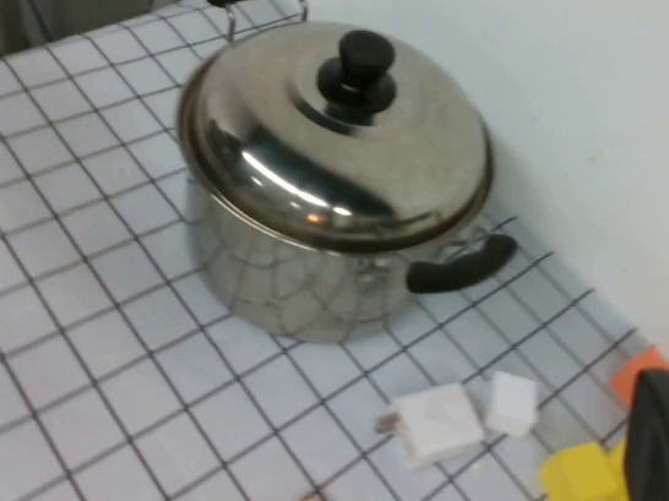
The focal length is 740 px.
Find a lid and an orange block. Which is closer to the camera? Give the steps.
Lid: pixel (327, 130), depth ≈ 47.8 cm
Orange block: pixel (650, 359), depth ≈ 62.6 cm
Depths: 47.8 < 62.6
Closer to the camera: lid
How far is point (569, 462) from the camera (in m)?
0.533
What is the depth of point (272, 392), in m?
0.534
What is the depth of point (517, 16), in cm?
61.3
